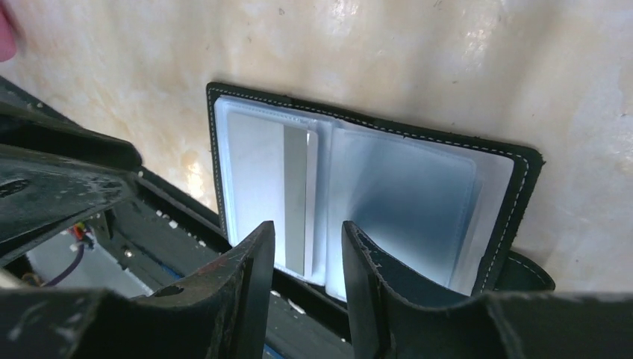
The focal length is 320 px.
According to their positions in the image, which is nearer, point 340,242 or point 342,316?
point 340,242

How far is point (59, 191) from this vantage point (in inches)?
4.92

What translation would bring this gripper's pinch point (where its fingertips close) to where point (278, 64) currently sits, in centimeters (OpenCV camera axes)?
(-1.4, -7.5, 0.0)

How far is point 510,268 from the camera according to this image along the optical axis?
12.2 cm

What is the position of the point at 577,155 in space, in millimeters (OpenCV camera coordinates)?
(82, -8, 100)

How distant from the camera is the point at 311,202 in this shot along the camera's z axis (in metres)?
0.158

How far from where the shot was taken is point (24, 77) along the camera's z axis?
0.321m

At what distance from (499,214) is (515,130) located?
2.9 cm

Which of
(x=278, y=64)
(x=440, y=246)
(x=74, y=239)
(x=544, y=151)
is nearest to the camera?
(x=544, y=151)

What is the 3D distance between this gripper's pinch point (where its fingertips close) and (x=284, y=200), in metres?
0.025

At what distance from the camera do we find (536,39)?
0.313ft

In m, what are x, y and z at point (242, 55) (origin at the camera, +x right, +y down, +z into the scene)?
(-0.036, -0.062, 0.158)

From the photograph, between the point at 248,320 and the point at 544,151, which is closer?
the point at 248,320

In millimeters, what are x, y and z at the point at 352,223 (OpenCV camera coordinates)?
(15, 17, 136)

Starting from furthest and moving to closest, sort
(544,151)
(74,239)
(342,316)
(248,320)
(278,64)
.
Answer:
1. (74,239)
2. (342,316)
3. (278,64)
4. (544,151)
5. (248,320)

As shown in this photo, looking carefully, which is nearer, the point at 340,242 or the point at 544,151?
the point at 544,151

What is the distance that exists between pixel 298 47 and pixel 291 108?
1.03 inches

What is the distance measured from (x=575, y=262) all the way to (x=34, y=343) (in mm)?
144

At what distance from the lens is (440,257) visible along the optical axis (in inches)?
5.16

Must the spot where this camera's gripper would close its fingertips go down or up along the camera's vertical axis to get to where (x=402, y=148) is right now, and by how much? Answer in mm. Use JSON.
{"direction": "up", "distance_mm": 33}

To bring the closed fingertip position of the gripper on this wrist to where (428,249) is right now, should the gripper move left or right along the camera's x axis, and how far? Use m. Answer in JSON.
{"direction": "right", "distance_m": 0.050}

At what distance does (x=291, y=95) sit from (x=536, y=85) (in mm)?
97

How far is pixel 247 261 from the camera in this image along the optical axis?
94 mm

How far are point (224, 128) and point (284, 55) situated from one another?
0.169 feet

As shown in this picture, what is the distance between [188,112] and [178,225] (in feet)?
0.344

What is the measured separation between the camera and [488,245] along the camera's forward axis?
0.119 metres

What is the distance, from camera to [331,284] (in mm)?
173
